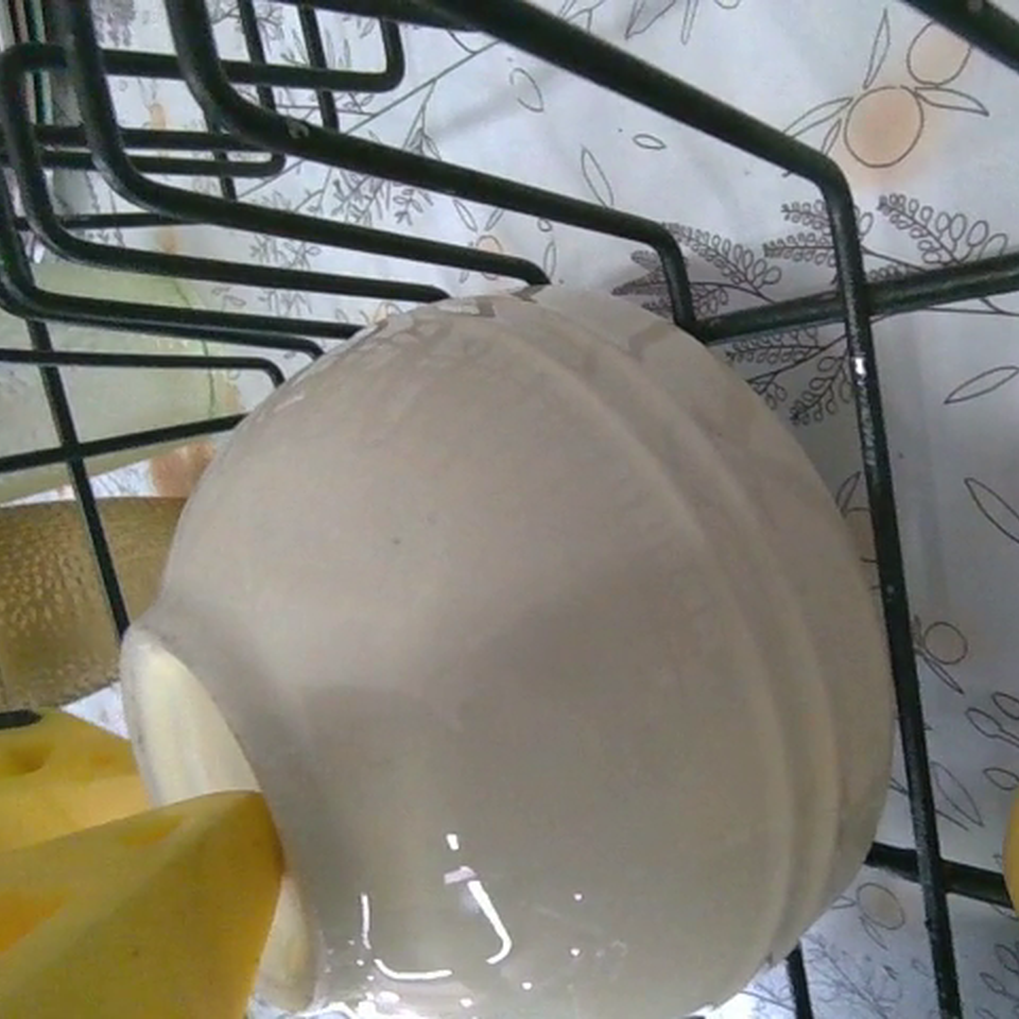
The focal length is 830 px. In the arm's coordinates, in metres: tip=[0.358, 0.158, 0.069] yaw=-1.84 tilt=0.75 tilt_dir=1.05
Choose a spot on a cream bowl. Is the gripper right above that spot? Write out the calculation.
Cream bowl: at (523, 680)
Where the gripper would land: (645, 824)
Gap right in the image ≈ -0.004 m
Gap up in the image ≈ 0.022 m
Image right, in the arm's axes = (cos(yaw), sin(yaw)) = (cos(-1.84), sin(-1.84)) = (-0.266, -0.964)
Image up, in the arm's axes = (-sin(yaw), cos(yaw)) = (0.964, -0.266)
Move = gap right × image right + gap up × image up = -0.004 × (-0.266, -0.964) + 0.022 × (0.964, -0.266) = (0.022, -0.002) m
Target = tip + move = (0.358, 0.158) + (0.022, -0.002) = (0.380, 0.156) m
Length of the move = √(0.022² + (-0.002)²) = 0.022 m
Lined up (within 0.02 m)? 0.022 ≥ 0.02, so no
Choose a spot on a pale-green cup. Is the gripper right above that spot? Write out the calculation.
Pale-green cup: at (22, 404)
Where the gripper would land: (645, 824)
Gap right in the image ≈ -0.236 m
Gap up in the image ≈ 0.028 m
Image right, in the arm's axes = (cos(yaw), sin(yaw)) = (cos(-1.84), sin(-1.84)) = (-0.266, -0.964)
Image up, in the arm's axes = (-sin(yaw), cos(yaw)) = (0.964, -0.266)
Move = gap right × image right + gap up × image up = -0.236 × (-0.266, -0.964) + 0.028 × (0.964, -0.266) = (0.090, 0.220) m
Target = tip + move = (0.358, 0.158) + (0.090, 0.220) = (0.448, 0.378) m
Length of the move = √(0.090² + 0.220²) = 0.238 m
Lined up (within 0.02 m)? 0.238 ≥ 0.02, so no
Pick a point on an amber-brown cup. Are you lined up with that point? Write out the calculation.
Amber-brown cup: at (35, 593)
Where the gripper would land: (645, 824)
Gap right in the image ≈ -0.252 m
Gap up in the image ≈ -0.032 m (measured parallel to the ground, though from here the point appears above the landing spot)
Image right, in the arm's axes = (cos(yaw), sin(yaw)) = (cos(-1.84), sin(-1.84)) = (-0.266, -0.964)
Image up, in the arm's axes = (-sin(yaw), cos(yaw)) = (0.964, -0.266)
Move = gap right × image right + gap up × image up = -0.252 × (-0.266, -0.964) + (-0.032) × (0.964, -0.266) = (0.036, 0.251) m
Target = tip + move = (0.358, 0.158) + (0.036, 0.251) = (0.394, 0.409) m
Length of the move = √(0.036² + 0.251²) = 0.254 m
Lined up (within 0.02 m)? 0.254 ≥ 0.02, so no
